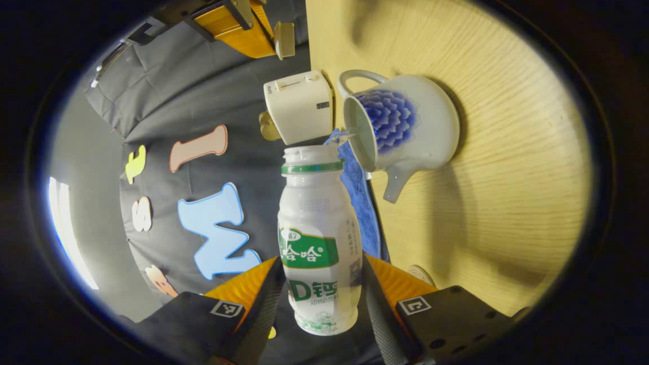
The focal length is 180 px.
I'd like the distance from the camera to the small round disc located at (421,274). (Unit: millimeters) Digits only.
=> 221
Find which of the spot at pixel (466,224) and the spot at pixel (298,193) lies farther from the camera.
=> spot at pixel (466,224)
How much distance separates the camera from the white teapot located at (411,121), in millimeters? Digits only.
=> 94
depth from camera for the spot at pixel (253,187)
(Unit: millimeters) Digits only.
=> 596
